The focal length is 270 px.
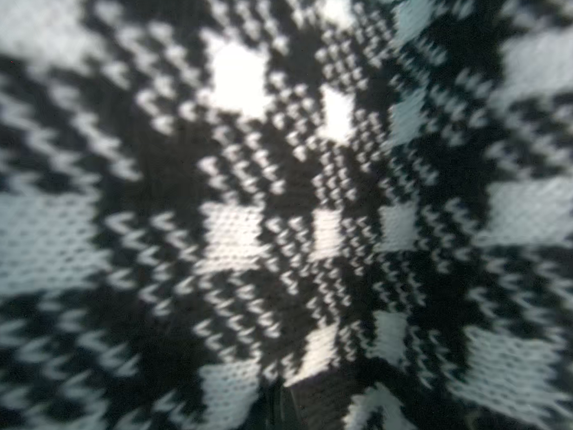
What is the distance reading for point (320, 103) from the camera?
0.303ft

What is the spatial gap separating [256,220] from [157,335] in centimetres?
3.7

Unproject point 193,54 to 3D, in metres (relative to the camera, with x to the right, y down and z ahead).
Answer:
(-0.022, -0.035, 0.067)

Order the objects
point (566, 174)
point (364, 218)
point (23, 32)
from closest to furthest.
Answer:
point (23, 32) → point (566, 174) → point (364, 218)

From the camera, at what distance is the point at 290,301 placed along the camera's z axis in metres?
0.09

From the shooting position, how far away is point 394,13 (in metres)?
0.11

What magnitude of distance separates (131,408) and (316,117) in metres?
0.09

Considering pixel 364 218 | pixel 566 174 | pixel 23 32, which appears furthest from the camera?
pixel 364 218

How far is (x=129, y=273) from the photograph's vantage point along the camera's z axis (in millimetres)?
61

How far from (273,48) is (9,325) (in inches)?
3.41

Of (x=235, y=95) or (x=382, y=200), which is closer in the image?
(x=235, y=95)

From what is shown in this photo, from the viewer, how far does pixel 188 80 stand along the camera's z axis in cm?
6.6

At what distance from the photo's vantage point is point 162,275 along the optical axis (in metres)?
0.07

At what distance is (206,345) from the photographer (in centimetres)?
7.0

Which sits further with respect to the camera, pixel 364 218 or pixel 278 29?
pixel 364 218

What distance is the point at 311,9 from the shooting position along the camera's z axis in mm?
90

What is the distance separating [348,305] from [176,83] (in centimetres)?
8.7

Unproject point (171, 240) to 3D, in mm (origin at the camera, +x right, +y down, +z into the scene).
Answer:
(-28, 6, 66)

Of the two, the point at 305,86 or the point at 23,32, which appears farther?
the point at 305,86

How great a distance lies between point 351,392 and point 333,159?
0.08 m

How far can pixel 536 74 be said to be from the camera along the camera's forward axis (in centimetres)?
7.8

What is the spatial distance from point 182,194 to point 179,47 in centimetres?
3.1

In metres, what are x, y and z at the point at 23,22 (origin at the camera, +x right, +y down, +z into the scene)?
(-0.047, -0.032, 0.049)
